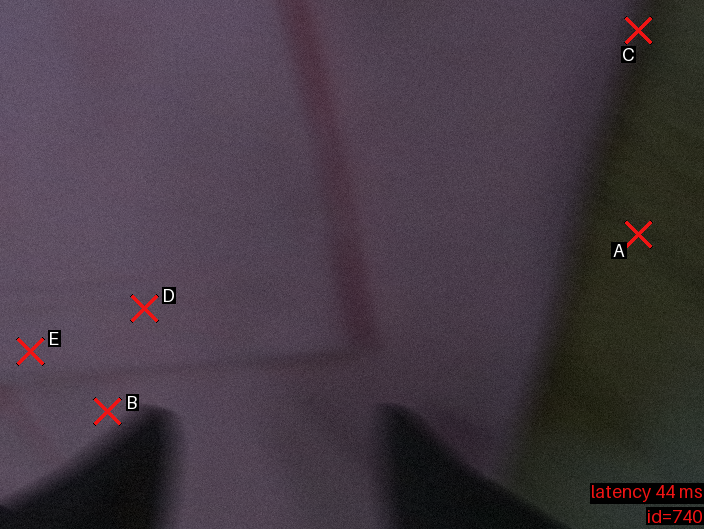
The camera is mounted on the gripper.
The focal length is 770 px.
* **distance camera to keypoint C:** 13.8 centimeters
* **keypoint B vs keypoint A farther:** keypoint B
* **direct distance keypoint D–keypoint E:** 3.9 centimeters
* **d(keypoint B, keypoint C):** 15.3 centimeters
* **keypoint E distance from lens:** 20.0 centimeters
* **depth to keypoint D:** 18.7 centimeters
